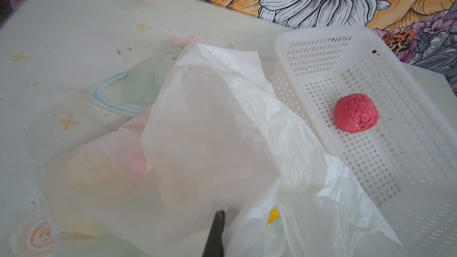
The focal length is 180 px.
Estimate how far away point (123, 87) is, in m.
0.310
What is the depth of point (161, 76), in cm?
33.6
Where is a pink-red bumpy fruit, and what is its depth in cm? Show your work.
Location: (356, 113)
Edge pixels: (349, 95), (361, 131)
Size in the image = sqrt((361 - 349)^2 + (131 - 95)^2) = 38 px
Actual size ≈ 7.1 cm
Depth = focal length * actual size / size in the image = 180 * 7.1 / 38 = 33.6 cm
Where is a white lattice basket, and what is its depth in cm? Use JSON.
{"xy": [310, 46], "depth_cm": 34.3}
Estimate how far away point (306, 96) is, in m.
0.259
